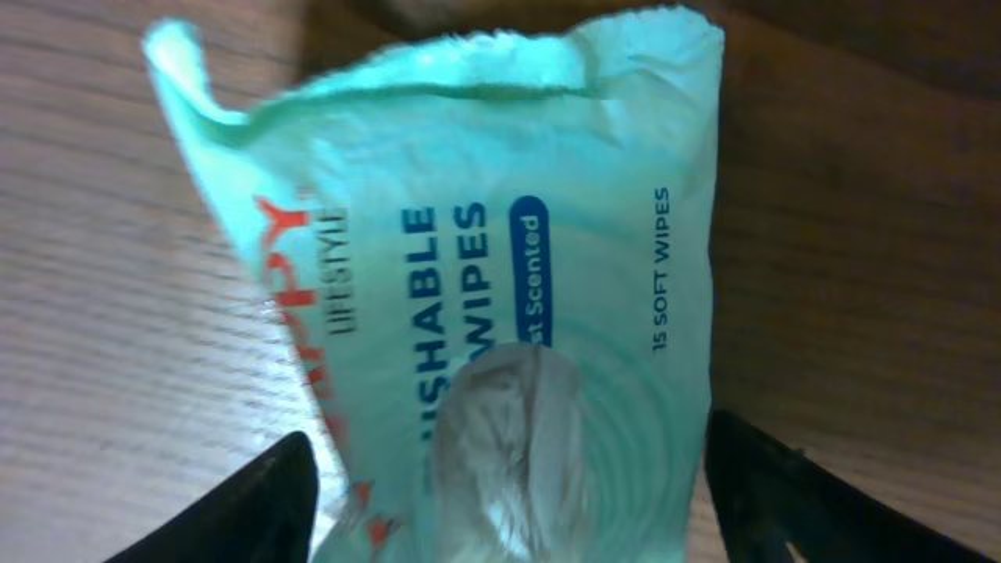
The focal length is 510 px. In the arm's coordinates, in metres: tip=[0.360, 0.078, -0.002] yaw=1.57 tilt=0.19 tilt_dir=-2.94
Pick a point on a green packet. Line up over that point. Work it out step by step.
Green packet: at (457, 194)
Spot straight below the gripper: (494, 465)
Error right in the image ≈ -0.004 m
Error up in the image ≈ 0.052 m
Image right, in the arm's axes = (cos(yaw), sin(yaw)) = (cos(1.57), sin(1.57)) = (0.001, 1.000)
Image up, in the arm's axes = (-sin(yaw), cos(yaw)) = (-1.000, 0.001)
Move = error right × image right + error up × image up = -0.004 × (0.001, 1.000) + 0.052 × (-1.000, 0.001) = (-0.052, -0.004) m
Target = tip + move = (0.360, 0.078) + (-0.052, -0.004) = (0.308, 0.074) m
Length of the move = √((-0.052)² + (-0.004)²) = 0.052 m
Lined up before moving (within 0.02 m)? 0.052 ≥ 0.02, so no
